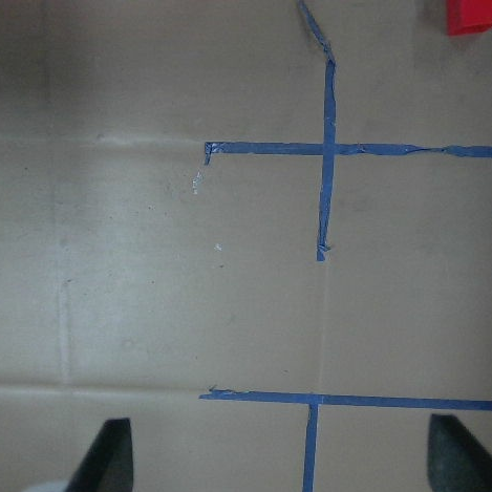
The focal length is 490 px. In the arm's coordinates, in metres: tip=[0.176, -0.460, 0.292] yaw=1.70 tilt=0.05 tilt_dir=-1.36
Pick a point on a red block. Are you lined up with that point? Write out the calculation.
Red block: at (468, 16)
Going straight down, the gripper lands at: (269, 276)
Gap right in the image ≈ 0.157 m
Gap up in the image ≈ 0.213 m
Image right, in the arm's axes = (cos(yaw), sin(yaw)) = (cos(1.70), sin(1.70)) = (-0.129, 0.992)
Image up, in the arm's axes = (-sin(yaw), cos(yaw)) = (-0.992, -0.129)
Move = gap right * image right + gap up * image up = 0.157 * (-0.129, 0.992) + 0.213 * (-0.992, -0.129) = (-0.232, 0.128) m
Goal = tip + move = (0.176, -0.460) + (-0.232, 0.128) = (-0.056, -0.332) m
Length of the move = sqrt((-0.232)^2 + 0.128^2) = 0.265 m
Lined up (within 0.02 m)? 0.265 >= 0.02, so no
